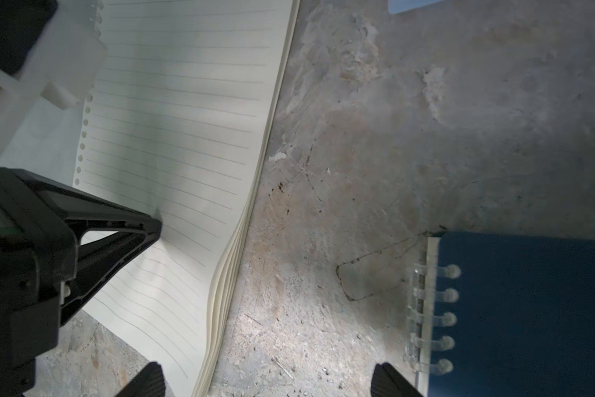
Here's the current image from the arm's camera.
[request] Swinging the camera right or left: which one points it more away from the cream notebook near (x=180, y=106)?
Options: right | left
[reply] right
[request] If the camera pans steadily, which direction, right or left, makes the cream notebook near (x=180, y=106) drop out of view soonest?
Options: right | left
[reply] right
